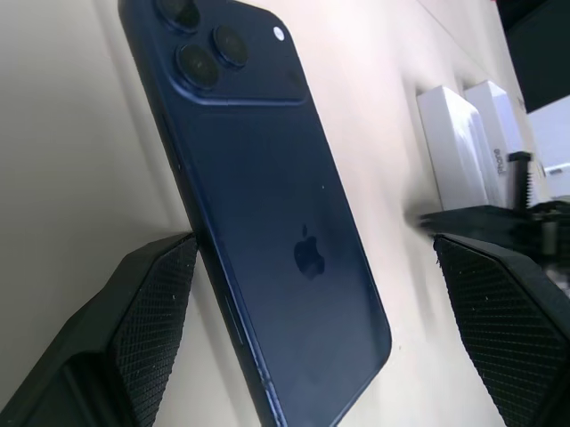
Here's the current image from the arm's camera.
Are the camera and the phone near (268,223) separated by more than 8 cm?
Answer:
yep
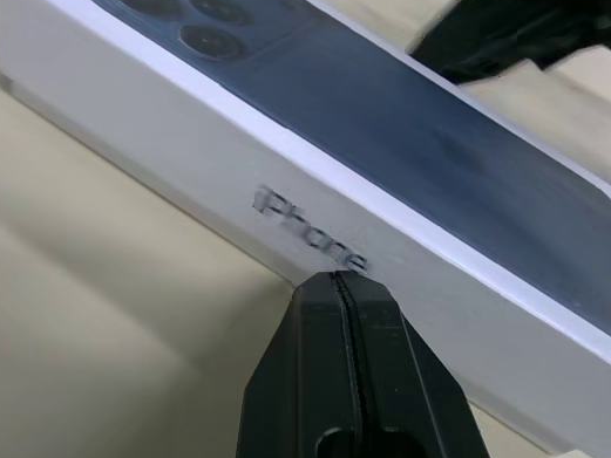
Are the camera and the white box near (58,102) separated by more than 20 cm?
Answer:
nope
